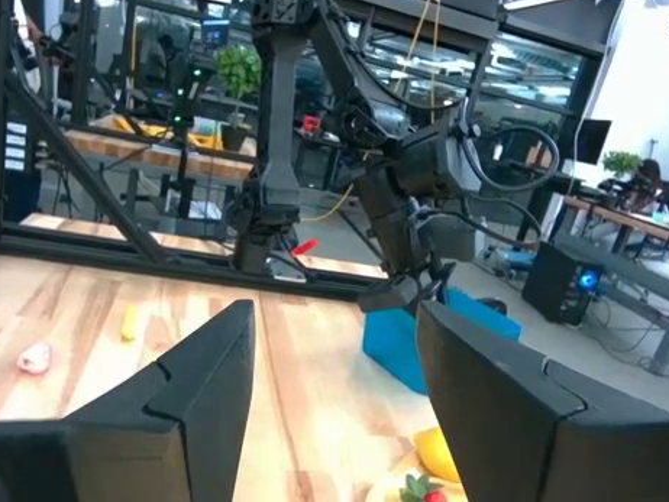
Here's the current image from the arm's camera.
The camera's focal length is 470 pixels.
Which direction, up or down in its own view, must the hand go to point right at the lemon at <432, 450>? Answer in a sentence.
Shift down.

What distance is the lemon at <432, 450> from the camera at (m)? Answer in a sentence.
Its depth is about 0.403 m.

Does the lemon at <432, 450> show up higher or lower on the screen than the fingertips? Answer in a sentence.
In the image, the lemon at <432, 450> appears lower than the fingertips.

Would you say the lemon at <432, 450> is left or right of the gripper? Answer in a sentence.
The answer is right.

